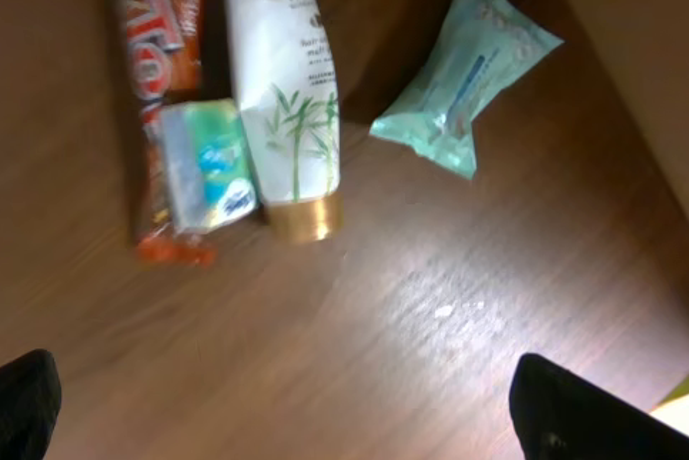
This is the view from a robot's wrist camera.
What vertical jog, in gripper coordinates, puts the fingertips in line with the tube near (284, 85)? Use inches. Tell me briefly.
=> The gripper should go 1 inch up.
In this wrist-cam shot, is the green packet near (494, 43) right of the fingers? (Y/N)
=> Y.
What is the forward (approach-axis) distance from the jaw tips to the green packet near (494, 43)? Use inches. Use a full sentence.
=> In the pointing direction, the distance still to close between the jaws and the green packet near (494, 43) is 10 inches.
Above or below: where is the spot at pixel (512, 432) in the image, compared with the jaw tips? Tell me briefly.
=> In the image, the spot at pixel (512, 432) is below the jaw tips.
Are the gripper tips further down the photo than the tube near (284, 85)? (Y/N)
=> Y.
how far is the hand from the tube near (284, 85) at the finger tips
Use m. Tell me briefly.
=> The tube near (284, 85) sits 0.20 metres from the gripper's fingertips.
